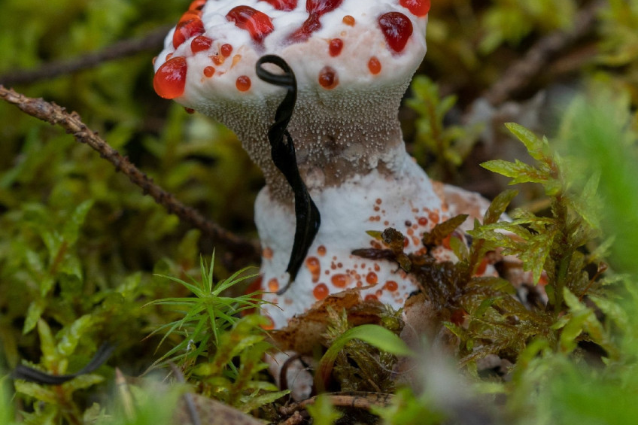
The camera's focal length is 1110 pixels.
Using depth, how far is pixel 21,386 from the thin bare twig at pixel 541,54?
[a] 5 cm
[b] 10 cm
[b] 10 cm
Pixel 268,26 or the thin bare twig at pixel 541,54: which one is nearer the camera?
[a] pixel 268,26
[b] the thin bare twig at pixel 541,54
[a] pixel 268,26
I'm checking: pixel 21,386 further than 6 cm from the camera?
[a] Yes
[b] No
[a] Yes
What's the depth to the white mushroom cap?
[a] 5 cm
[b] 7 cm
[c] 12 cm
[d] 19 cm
[c] 12 cm
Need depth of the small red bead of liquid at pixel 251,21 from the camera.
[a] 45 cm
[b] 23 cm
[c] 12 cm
[c] 12 cm
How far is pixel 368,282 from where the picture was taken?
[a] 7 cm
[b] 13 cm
[b] 13 cm
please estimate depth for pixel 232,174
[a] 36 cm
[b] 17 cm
[b] 17 cm
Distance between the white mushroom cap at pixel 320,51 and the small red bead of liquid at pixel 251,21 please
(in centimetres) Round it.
1 cm
